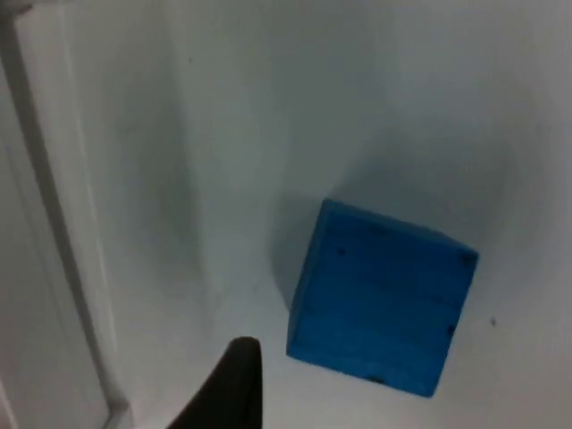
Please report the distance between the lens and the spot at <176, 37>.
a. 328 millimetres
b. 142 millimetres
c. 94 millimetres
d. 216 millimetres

d. 216 millimetres

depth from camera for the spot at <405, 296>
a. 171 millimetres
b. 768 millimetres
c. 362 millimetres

a. 171 millimetres

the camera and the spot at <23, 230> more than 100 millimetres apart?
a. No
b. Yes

b. Yes

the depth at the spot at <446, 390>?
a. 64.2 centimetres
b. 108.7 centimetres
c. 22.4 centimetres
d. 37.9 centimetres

c. 22.4 centimetres

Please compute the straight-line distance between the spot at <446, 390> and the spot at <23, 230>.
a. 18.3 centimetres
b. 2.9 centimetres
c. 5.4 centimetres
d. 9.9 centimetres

a. 18.3 centimetres

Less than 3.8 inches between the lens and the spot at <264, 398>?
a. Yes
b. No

b. No

